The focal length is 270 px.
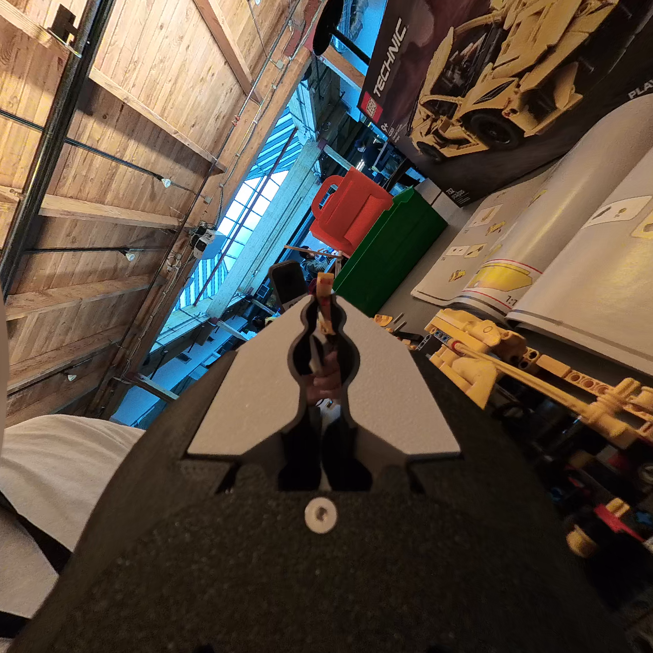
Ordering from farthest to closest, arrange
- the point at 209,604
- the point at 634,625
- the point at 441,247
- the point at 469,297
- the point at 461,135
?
1. the point at 441,247
2. the point at 461,135
3. the point at 469,297
4. the point at 634,625
5. the point at 209,604

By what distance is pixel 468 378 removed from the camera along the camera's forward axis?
13.9 cm

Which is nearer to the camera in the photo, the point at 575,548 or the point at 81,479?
the point at 575,548

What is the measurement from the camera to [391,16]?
12.30 inches

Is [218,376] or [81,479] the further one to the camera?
[81,479]

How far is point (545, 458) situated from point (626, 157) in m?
0.24

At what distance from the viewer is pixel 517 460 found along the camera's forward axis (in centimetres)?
6.2

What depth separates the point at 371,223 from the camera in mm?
1070

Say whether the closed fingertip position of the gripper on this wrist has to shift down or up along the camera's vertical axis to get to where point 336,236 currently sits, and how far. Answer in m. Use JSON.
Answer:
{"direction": "up", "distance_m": 0.339}

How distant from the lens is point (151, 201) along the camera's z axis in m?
4.20

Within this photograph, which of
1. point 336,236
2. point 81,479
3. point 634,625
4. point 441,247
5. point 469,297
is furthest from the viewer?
point 336,236

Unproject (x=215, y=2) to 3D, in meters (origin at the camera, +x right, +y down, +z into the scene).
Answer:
(-1.127, -3.280, 2.771)

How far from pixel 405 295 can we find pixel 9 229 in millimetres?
3367

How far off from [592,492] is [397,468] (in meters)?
0.10

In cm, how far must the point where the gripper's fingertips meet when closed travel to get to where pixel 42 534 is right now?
34.4

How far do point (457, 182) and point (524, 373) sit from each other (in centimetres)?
45.0

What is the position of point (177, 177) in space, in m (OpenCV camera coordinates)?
(-2.376, -2.381, 4.375)

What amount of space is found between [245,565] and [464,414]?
0.06 metres

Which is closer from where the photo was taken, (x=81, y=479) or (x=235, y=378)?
(x=235, y=378)

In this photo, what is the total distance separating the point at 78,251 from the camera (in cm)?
353.2

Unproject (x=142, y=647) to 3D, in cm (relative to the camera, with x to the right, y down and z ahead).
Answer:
(-2.5, 4.3, 3.7)

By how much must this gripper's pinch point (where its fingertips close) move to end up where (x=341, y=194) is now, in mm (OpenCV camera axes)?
(58, -487, 891)

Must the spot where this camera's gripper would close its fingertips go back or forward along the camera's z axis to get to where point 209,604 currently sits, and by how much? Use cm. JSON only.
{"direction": "back", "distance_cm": 11.2}

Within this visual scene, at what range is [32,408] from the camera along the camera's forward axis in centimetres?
414.7

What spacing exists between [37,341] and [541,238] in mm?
5315

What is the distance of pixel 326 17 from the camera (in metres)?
2.18

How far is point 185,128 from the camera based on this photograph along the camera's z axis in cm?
388.2
